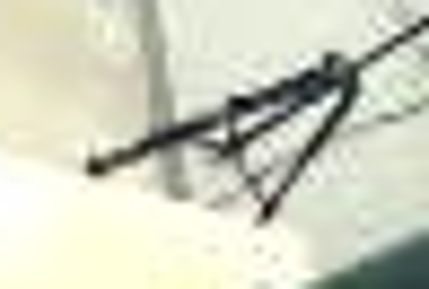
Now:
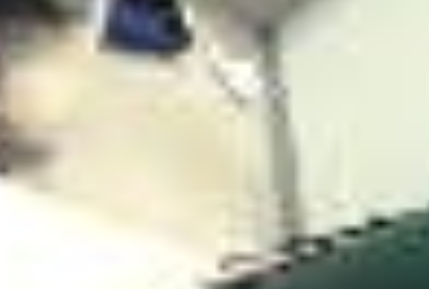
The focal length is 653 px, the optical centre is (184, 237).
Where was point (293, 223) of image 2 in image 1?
[161, 116]
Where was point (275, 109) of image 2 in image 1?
out of view
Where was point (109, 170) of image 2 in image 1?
out of view
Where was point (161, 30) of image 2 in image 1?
out of view
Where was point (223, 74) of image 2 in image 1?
out of view
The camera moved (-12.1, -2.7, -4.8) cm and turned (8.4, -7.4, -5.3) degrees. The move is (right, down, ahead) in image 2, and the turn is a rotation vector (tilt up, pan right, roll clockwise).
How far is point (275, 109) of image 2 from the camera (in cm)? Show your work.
Match in image 1: out of view, so can't triangulate
Depth by eye ≈ 230.3 cm
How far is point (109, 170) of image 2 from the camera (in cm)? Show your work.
Match in image 1: out of view, so can't triangulate
Depth by eye ≈ 169.4 cm
